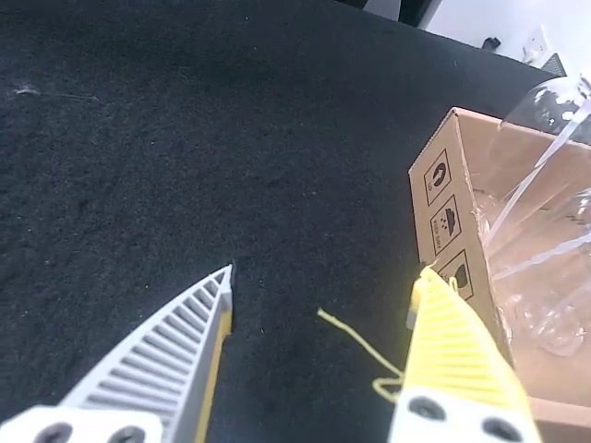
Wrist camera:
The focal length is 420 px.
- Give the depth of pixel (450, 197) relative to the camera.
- Roughly 20.8cm
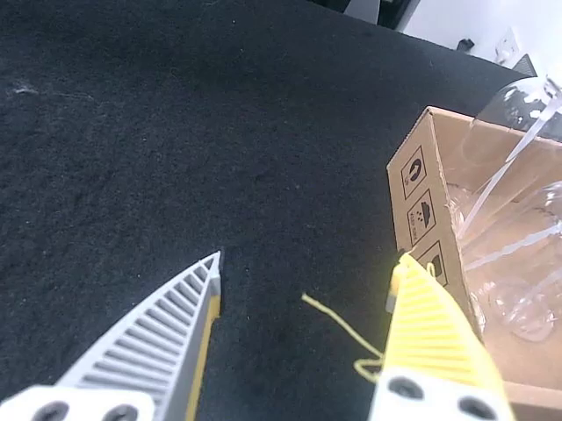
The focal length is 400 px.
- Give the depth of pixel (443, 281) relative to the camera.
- Roughly 17.4cm
